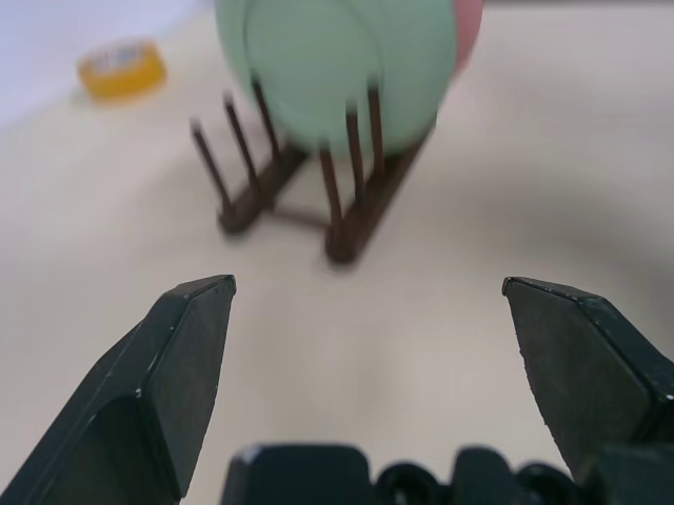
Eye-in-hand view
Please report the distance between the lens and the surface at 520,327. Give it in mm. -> about 98 millimeters
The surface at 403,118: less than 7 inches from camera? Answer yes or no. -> no
